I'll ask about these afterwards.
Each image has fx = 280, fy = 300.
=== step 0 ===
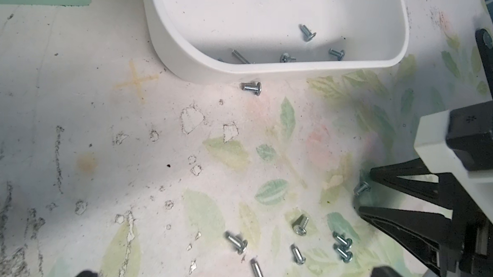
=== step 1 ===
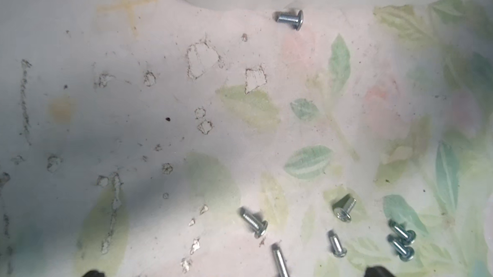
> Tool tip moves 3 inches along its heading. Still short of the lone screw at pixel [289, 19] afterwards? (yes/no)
yes
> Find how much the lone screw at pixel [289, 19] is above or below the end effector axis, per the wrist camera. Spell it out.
two inches up
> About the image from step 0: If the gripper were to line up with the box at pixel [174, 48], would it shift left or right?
left
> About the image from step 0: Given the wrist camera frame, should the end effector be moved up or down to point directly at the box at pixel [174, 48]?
up
